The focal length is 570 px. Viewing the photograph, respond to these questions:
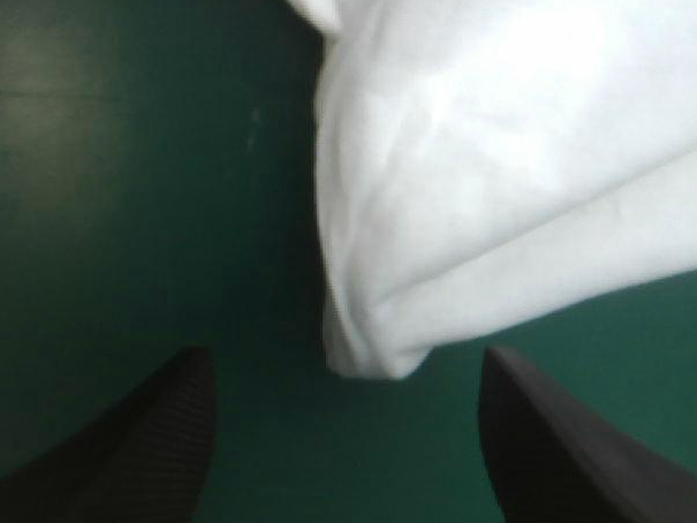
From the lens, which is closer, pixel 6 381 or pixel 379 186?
pixel 379 186

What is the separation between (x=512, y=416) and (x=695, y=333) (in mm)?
82

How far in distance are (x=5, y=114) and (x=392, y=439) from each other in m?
0.125

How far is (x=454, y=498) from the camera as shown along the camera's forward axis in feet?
0.553

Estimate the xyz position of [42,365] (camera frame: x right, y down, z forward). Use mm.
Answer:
(-78, 26, 147)

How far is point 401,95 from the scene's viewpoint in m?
0.103

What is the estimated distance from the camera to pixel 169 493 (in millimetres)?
95

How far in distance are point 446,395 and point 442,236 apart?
0.064 m

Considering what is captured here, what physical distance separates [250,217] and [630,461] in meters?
0.093

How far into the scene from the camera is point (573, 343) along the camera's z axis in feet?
0.502

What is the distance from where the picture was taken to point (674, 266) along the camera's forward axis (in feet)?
0.450

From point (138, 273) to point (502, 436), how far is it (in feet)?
0.299

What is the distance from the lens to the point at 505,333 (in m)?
0.151

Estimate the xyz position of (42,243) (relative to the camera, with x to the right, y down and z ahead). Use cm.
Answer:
(-7.3, -0.4, 13.6)

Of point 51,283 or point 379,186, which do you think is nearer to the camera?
point 379,186

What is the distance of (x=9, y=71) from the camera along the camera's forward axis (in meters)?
0.123

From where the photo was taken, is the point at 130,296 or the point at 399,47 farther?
the point at 130,296

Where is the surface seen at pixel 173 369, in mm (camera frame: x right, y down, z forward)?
(-32, 19, 104)

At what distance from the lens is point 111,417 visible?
88mm

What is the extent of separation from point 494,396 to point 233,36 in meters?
0.093

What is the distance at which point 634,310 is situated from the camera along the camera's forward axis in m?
0.150
